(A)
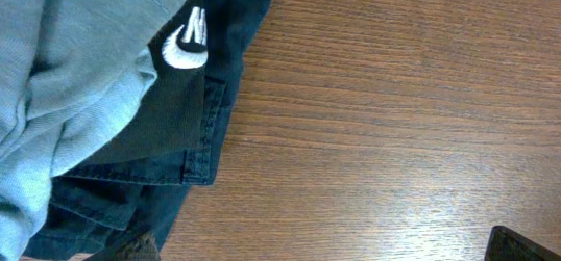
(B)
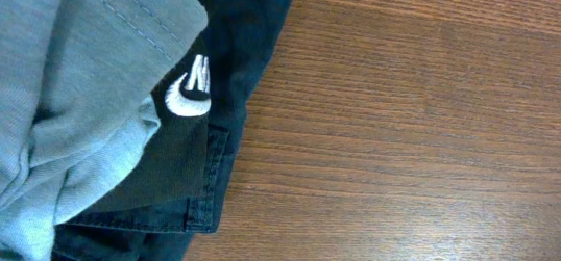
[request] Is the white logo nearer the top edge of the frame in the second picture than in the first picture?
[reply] no
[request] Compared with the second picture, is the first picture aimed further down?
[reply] yes
